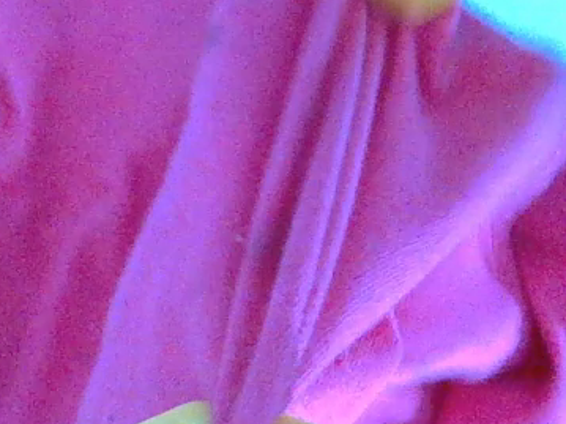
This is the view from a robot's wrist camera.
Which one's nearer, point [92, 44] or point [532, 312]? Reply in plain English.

Point [532, 312] is closer to the camera.

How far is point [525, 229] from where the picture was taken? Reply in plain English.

Roughly 208mm from the viewpoint.

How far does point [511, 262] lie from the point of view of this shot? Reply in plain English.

It's roughly 206mm from the lens.

